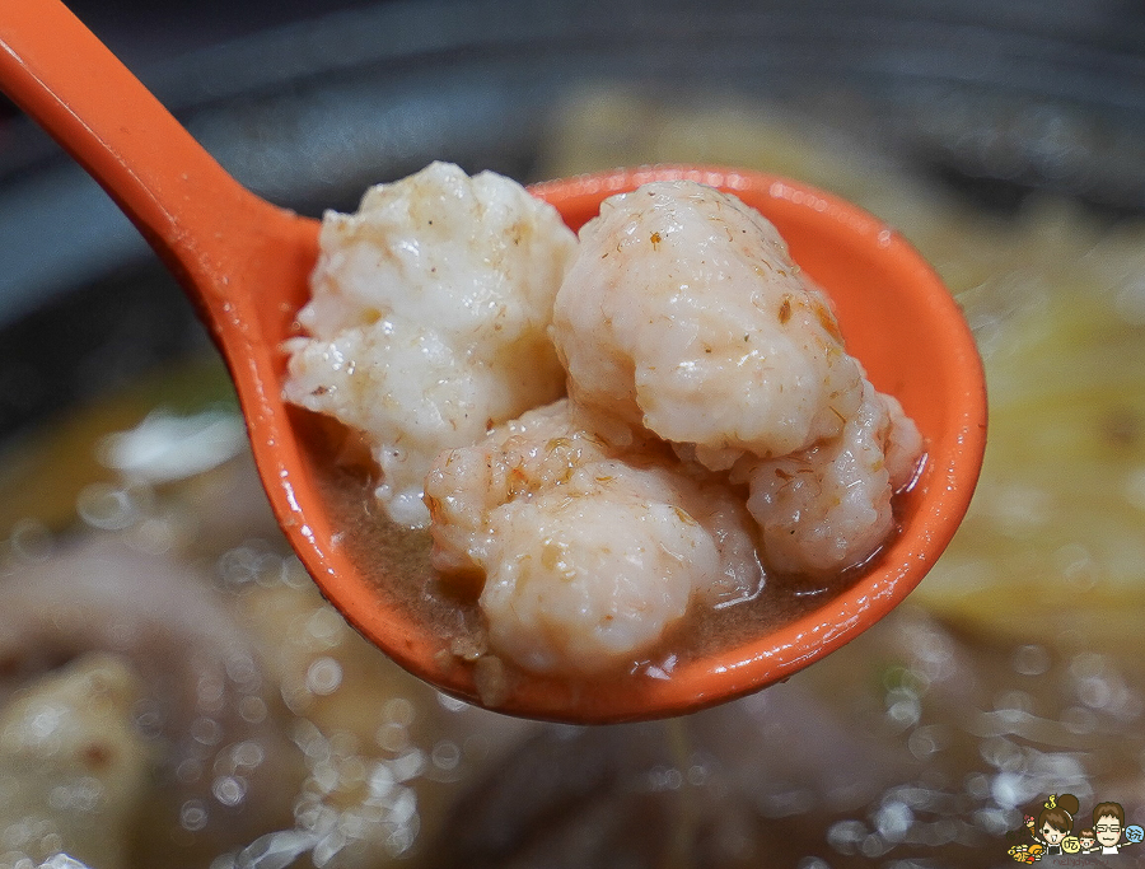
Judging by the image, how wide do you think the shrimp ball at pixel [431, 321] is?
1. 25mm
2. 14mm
1. 25mm

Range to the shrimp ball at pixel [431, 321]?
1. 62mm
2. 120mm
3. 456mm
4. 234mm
2. 120mm

